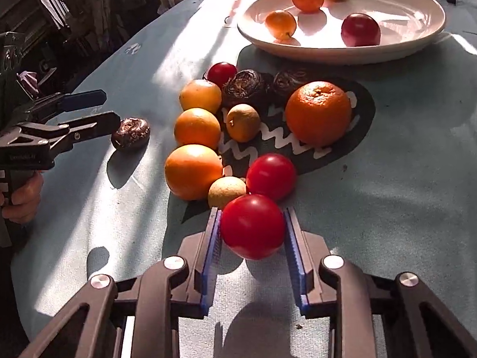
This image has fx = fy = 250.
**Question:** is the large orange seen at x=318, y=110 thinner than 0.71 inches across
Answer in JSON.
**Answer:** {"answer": false}

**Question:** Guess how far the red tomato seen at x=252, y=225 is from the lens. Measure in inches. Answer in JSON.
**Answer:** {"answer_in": 4.1}

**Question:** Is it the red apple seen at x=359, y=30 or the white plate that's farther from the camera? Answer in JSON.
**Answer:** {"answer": "white plate"}

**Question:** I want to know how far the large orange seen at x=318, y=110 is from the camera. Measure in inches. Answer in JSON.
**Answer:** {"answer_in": 6.0}

